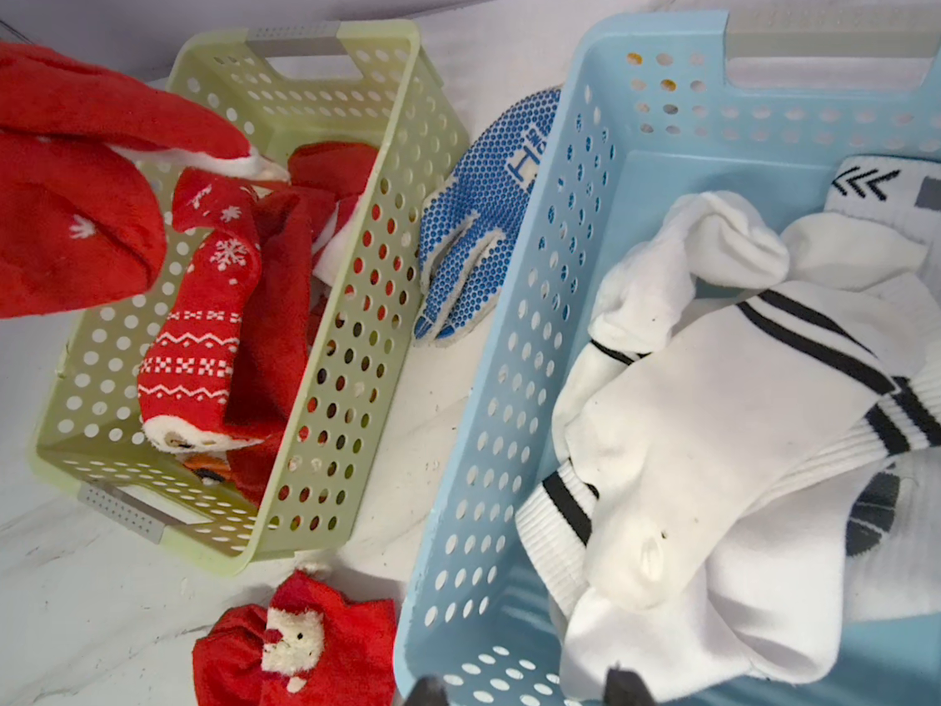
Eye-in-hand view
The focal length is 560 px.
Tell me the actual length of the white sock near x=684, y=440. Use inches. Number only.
6.1

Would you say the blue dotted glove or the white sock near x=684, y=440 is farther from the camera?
blue dotted glove

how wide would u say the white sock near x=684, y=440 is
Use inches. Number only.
2.7

